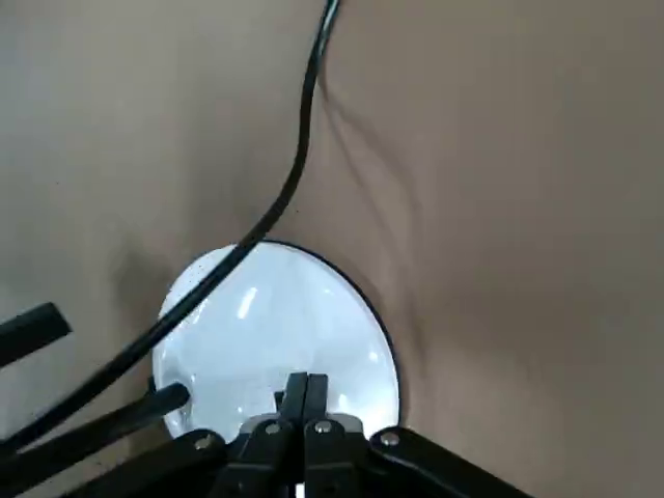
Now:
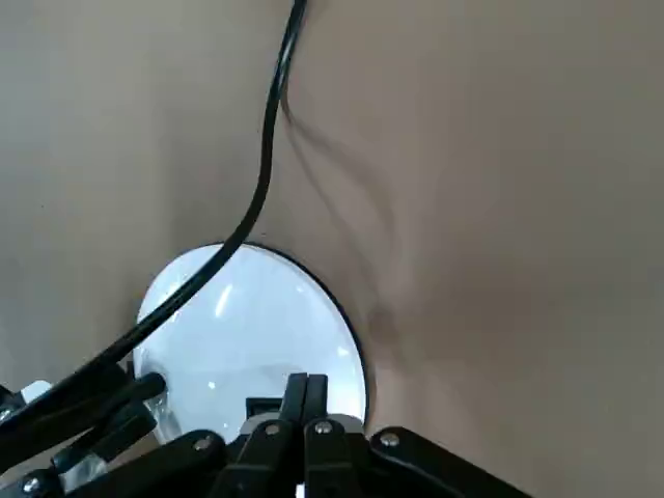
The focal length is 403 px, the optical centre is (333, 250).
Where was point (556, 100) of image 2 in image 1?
[619, 62]
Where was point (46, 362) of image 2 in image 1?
[58, 345]
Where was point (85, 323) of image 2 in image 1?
[102, 304]
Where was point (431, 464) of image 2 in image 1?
on the gripper
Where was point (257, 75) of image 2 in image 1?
[295, 44]
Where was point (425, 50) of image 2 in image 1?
[477, 14]
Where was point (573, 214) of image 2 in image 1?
[634, 183]
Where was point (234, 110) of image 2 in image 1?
[270, 80]
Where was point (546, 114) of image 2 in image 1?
[607, 78]
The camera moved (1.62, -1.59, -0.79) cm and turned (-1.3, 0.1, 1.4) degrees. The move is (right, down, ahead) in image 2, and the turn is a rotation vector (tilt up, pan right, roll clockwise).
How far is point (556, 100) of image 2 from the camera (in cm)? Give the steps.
Match in image 1: (619, 62)
Lens distortion: small
With the camera's turn undone = (619, 62) rotated by (1.3, -0.1, -1.4) degrees = (616, 44)
Disparity in x = 616 − 556 = 60 px
Pixels from centre = 616 − 333 = 283 px
Depth = (focal length × move right − pixels from centre × move ahead) / disparity = (403 × 1.62 − 283 × (-0.79)) / 60 = (652.86 − (-223.57)) / 60 = 876.43 / 60 = 14.6 cm
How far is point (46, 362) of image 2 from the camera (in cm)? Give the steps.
Match in image 1: (58, 345)
Lens distortion: small
With the camera's turn undone = (58, 345) rotated by (1.3, -0.1, -1.4) degrees = (61, 342)
Disparity in y = 342 − 362 = -20 px
Pixels from centre = 342 − 250 = 92 px
Depth = (focal length × move down − pixels from centre × move ahead) / disparity = (403 × (-1.59) − 92 × (-0.79)) / (-20) = (-640.77 − (-72.68)) / (-20) = -568.09 / (-20) = 28.4 cm
